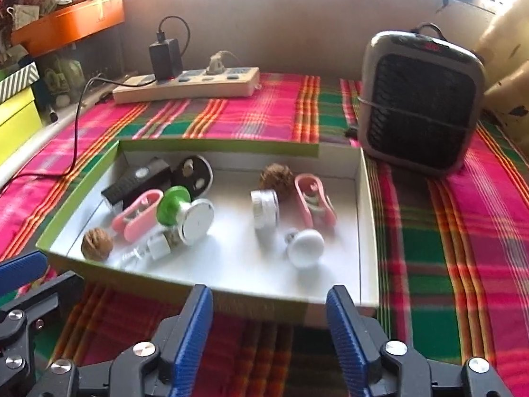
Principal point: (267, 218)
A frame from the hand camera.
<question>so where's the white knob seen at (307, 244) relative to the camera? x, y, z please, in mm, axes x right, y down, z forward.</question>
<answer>[26, 16, 184]</answer>
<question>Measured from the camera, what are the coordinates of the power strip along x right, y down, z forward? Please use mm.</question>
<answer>[-41, -202, 395]</answer>
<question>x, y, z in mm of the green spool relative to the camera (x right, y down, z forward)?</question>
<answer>[-66, -18, 212]</answer>
